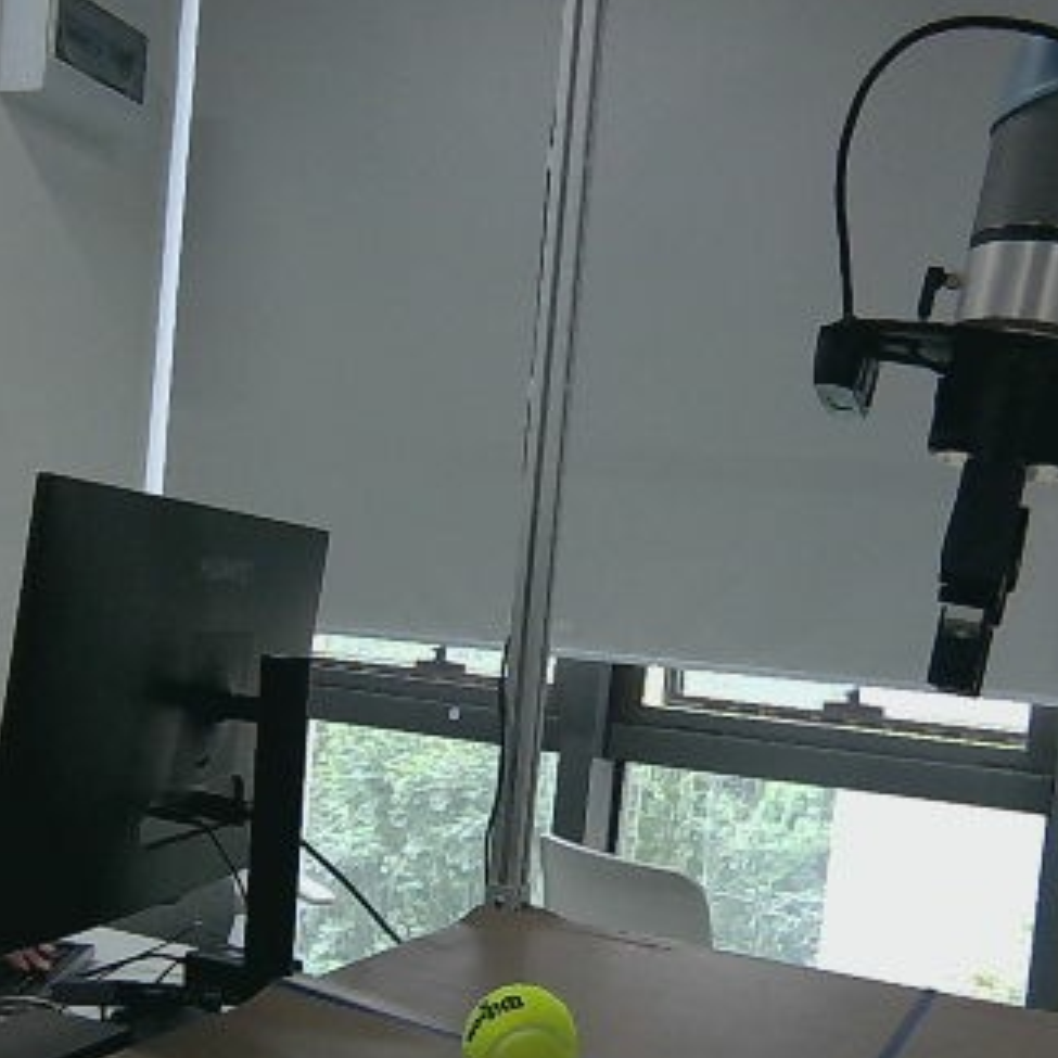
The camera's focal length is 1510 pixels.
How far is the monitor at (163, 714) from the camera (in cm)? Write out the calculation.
Physical size ≈ 32.5 cm
Edges: (133, 927), (194, 502)
Size in the image = sqrt((194 - 133)^2 + (927 - 502)^2) = 429 px
Depth = focal length * physical size / size in the image = 1510 * 32.5 / 429 = 114.4 cm
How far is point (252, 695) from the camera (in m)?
1.291
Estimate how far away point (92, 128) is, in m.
2.564
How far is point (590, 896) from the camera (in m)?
2.173
